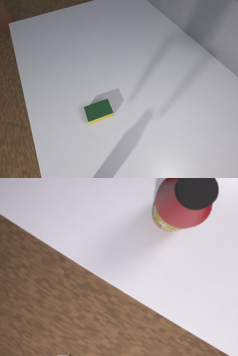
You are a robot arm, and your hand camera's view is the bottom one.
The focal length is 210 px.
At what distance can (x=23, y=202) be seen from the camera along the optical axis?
0.31 metres

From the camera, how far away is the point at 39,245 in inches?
46.04

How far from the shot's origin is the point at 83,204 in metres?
0.30

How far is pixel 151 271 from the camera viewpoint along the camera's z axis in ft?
1.00

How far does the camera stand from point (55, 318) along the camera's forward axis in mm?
1221

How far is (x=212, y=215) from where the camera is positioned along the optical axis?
28.2 cm

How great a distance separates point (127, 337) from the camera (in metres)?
1.18
